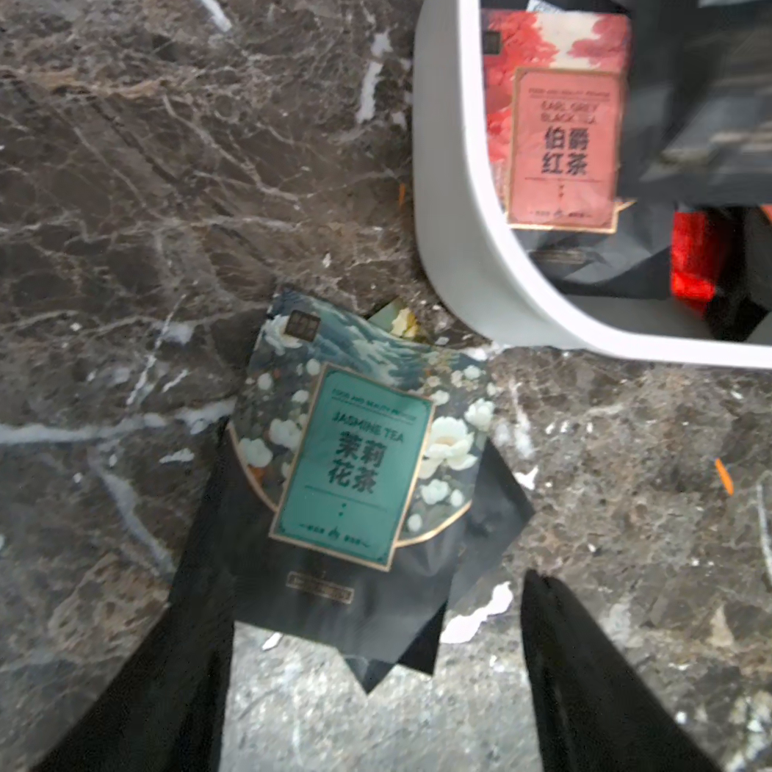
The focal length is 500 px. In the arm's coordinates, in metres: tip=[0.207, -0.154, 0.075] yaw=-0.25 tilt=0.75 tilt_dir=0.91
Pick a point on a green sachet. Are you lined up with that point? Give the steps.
Green sachet: at (354, 463)
Where the gripper would land if lowered straight down: (330, 545)
Gap right in the image: about 0.007 m
Gap up in the image: about 0.021 m
Image right, in the arm's axes = (cos(yaw), sin(yaw)) = (cos(-0.25), sin(-0.25)) = (0.969, -0.247)
Image up, in the arm's axes = (-sin(yaw), cos(yaw)) = (0.247, 0.969)
Move = gap right * image right + gap up * image up = 0.007 * (0.969, -0.247) + 0.021 * (0.247, 0.969) = (0.012, 0.019) m
Target = tip + move = (0.207, -0.154) + (0.012, 0.019) = (0.219, -0.135) m
Distance to move = sqrt(0.012^2 + 0.019^2) = 0.022 m
Lined up (within 0.02 m)? 0.022 >= 0.02, so no
